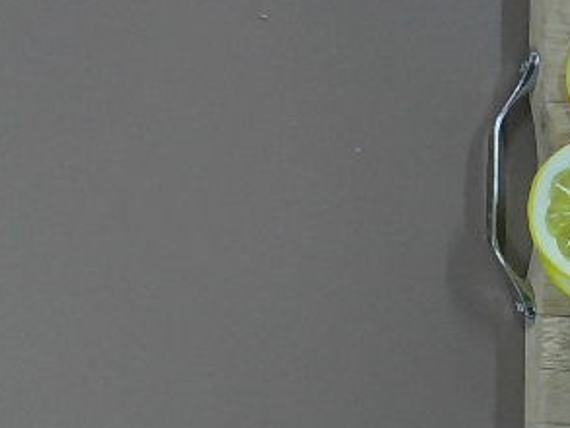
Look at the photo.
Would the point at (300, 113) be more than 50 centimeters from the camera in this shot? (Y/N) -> N
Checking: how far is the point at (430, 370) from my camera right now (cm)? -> 38.4 centimeters
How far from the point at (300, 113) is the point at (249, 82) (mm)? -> 25 millimeters
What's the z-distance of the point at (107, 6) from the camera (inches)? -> 15.0 inches
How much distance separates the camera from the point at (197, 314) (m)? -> 0.374 meters
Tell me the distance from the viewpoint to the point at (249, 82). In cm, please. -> 38.6 centimeters
